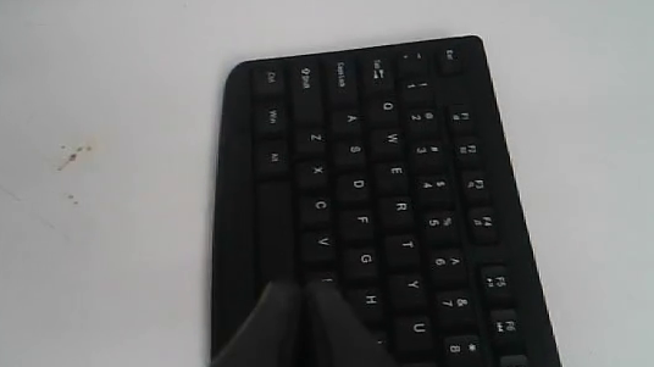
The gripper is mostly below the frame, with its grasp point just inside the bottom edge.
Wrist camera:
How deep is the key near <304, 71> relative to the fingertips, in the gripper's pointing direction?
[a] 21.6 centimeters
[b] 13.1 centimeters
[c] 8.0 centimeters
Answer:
[a] 21.6 centimeters
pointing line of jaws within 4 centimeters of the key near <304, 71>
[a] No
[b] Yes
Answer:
[b] Yes
